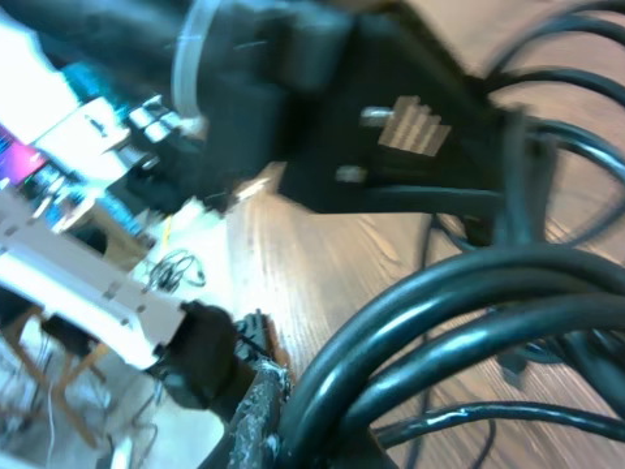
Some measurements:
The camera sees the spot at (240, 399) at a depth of 42.7 cm.
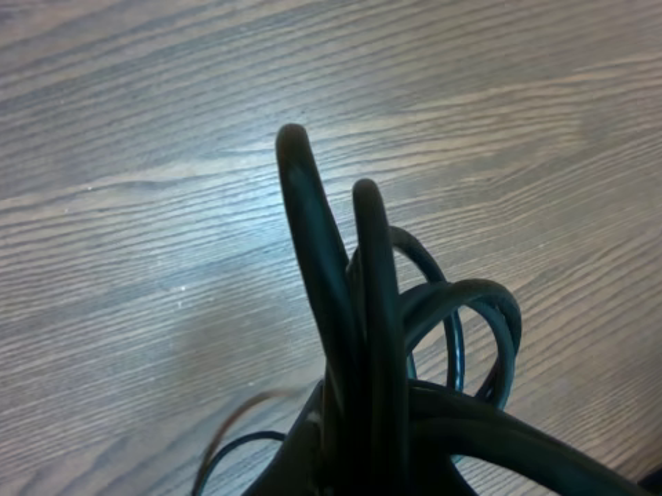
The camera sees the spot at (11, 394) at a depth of 28.9 cm.
